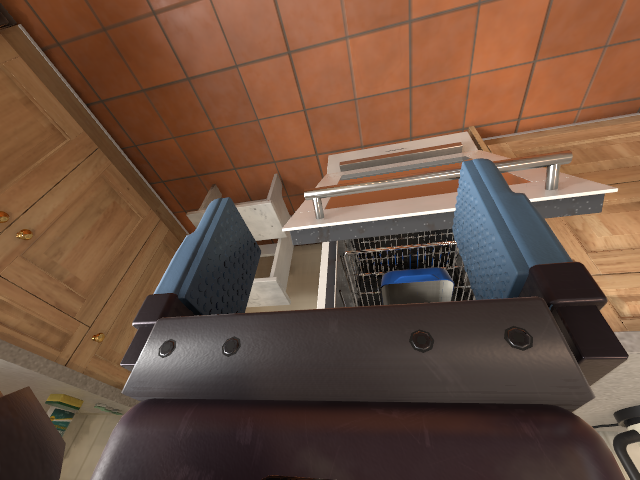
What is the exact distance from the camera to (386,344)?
0.060 meters

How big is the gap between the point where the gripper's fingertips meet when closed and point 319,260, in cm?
148.9

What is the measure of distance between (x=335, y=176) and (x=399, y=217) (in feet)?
1.794

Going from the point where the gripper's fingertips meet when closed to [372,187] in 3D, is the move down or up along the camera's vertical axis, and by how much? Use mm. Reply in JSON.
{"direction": "up", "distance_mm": 84}

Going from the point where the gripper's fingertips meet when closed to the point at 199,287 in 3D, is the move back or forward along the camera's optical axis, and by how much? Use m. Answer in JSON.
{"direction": "back", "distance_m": 0.031}

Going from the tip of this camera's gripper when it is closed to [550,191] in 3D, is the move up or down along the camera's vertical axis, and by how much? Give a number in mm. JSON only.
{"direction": "up", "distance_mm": 69}

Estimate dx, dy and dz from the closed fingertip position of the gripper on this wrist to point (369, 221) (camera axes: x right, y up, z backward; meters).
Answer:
(0.080, 0.022, -0.395)

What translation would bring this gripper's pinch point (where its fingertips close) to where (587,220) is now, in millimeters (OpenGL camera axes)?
(666, 37, -596)

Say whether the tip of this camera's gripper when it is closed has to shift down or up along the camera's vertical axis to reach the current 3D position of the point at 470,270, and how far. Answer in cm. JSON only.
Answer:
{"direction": "down", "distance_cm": 2.4}

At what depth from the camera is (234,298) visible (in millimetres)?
120

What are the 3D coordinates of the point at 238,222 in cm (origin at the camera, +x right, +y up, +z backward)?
(-3.7, 0.8, -13.1)

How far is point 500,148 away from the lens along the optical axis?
996 mm

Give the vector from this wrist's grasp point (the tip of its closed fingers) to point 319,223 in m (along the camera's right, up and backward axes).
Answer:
(-0.012, 0.019, -0.410)

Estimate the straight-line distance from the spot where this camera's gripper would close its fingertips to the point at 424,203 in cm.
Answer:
45.2

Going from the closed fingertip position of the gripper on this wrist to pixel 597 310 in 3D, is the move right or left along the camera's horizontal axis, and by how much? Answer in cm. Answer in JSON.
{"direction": "right", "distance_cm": 4.9}

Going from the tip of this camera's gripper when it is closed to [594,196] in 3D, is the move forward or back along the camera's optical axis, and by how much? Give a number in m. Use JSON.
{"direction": "forward", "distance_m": 0.320}

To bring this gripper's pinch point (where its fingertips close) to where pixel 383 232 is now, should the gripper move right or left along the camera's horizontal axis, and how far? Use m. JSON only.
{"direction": "right", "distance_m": 0.106}

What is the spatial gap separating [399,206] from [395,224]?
0.049m

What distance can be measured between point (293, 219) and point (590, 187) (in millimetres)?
510

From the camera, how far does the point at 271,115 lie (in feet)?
3.788
